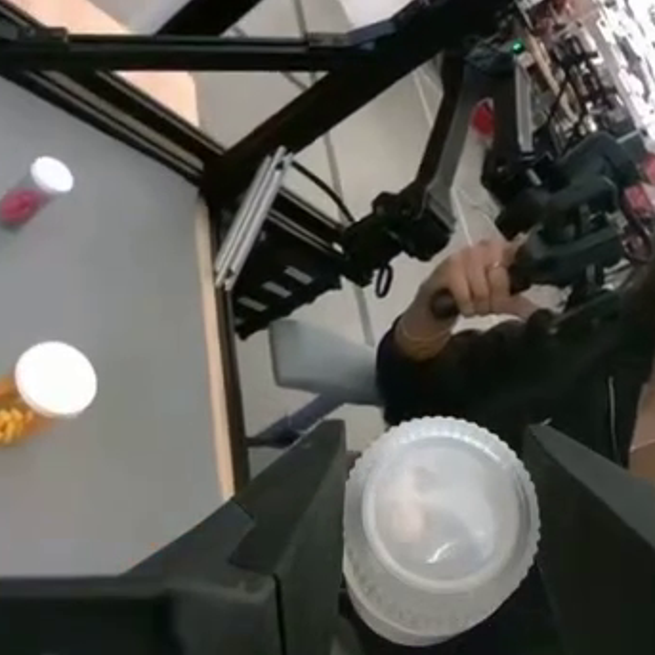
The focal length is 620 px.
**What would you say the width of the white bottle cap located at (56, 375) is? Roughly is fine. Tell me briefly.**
0.04 meters

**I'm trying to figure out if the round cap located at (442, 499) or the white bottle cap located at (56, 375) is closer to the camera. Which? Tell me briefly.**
The closer one is the round cap.

